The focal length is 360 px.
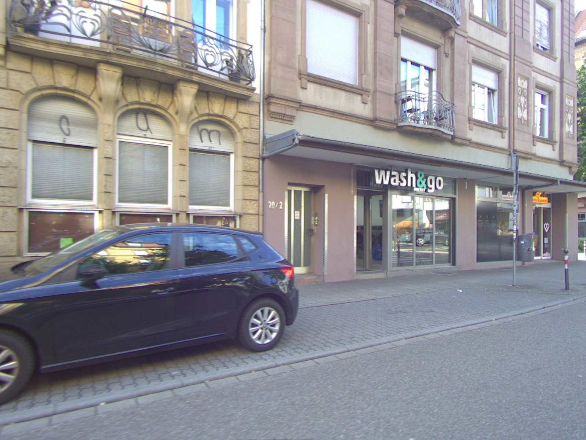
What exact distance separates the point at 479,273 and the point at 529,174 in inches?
173

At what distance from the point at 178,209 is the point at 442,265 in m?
8.57

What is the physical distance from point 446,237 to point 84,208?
35.0ft

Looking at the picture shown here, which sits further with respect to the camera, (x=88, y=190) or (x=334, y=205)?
(x=334, y=205)

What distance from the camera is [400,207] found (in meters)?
14.6

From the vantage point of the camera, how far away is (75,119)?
6.54 meters

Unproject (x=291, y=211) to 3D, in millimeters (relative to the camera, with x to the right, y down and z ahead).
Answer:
(-37, -199, 9111)

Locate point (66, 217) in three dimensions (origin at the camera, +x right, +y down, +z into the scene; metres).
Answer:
(-4.05, -0.05, 6.31)

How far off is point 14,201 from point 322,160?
6442 millimetres

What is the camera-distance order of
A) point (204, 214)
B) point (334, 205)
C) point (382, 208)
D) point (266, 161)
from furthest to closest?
1. point (382, 208)
2. point (334, 205)
3. point (266, 161)
4. point (204, 214)

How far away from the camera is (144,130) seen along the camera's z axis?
727cm

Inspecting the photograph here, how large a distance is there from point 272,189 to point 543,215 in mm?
14704

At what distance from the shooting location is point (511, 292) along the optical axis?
26.7 feet

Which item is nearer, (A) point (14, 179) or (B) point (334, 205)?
(A) point (14, 179)

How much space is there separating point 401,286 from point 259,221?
363cm

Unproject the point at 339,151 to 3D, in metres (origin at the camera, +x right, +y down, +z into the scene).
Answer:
(1.08, -1.53, 8.46)

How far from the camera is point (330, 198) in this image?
9.31m

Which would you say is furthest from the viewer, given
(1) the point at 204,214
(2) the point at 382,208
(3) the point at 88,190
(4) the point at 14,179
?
(2) the point at 382,208

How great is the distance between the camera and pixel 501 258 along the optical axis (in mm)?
13598

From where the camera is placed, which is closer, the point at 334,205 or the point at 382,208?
the point at 334,205

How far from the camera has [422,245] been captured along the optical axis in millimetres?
11998

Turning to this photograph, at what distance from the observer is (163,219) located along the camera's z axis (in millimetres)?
7277

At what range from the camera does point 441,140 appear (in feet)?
39.4
